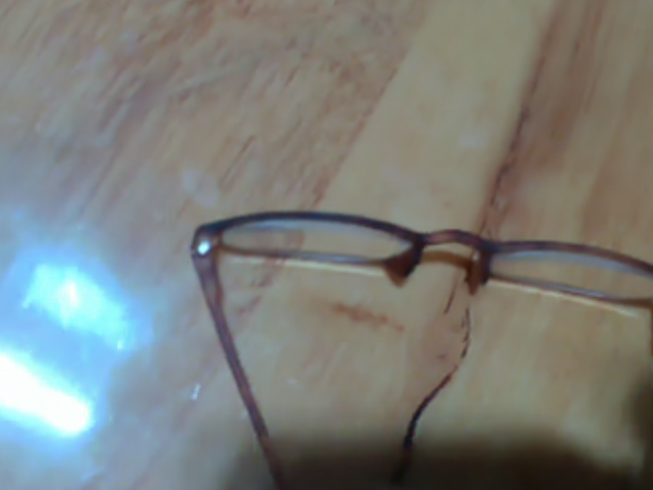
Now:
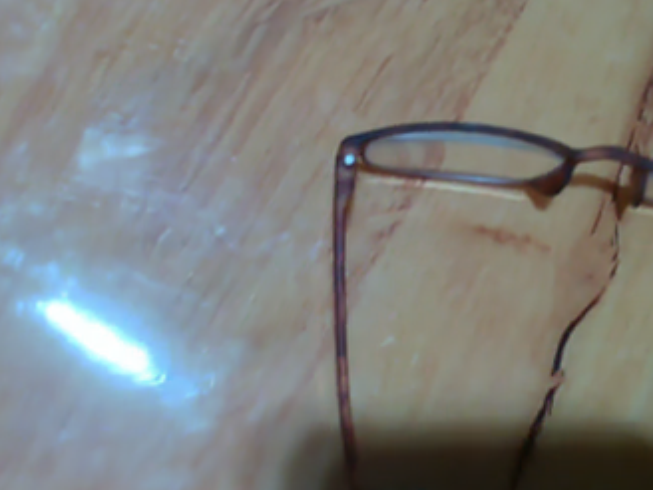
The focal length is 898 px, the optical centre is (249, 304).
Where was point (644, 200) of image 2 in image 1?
[494, 277]
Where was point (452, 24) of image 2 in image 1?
[314, 106]
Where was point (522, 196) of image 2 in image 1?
[380, 272]
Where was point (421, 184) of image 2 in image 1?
[281, 262]
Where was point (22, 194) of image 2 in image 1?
out of view
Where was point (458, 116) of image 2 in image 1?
[317, 199]
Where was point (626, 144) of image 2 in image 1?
[478, 227]
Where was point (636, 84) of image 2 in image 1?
[489, 169]
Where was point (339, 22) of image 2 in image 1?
[203, 101]
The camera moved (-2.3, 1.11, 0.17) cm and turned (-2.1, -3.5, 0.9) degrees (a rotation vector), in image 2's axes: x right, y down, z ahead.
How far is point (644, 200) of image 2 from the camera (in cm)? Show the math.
Same point in image 1: (494, 277)
Lens distortion: small
Without the rotation = (494, 277) rotated by (2.1, 3.5, -0.9) degrees = (554, 239)
Parallax in x = 554 - 644 = -90 px
Pixels from centre = 554 - 249 = 305 px
Depth = (focal length · move right - pixels from centre · move ahead) / parallax = (898 · (-2.3) - 305 · 0.17) / (-90) = (-2065.4 - 51.85) / (-90) = -2117.25 / (-90) = 23.5 cm
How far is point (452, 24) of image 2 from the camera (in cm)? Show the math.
Same point in image 1: (314, 106)
Lens distortion: small
Without the rotation = (314, 106) rotated by (2.1, 3.5, -0.9) degrees = (367, 68)
Parallax in x = 367 - 452 = -85 px
Pixels from centre = 367 - 249 = 118 px
Depth = (focal length · move right - pixels from centre · move ahead) / parallax = (898 · (-2.3) - 118 · 0.17) / (-85) = (-2065.4 - 20.06) / (-85) = -2085.46 / (-85) = 24.5 cm
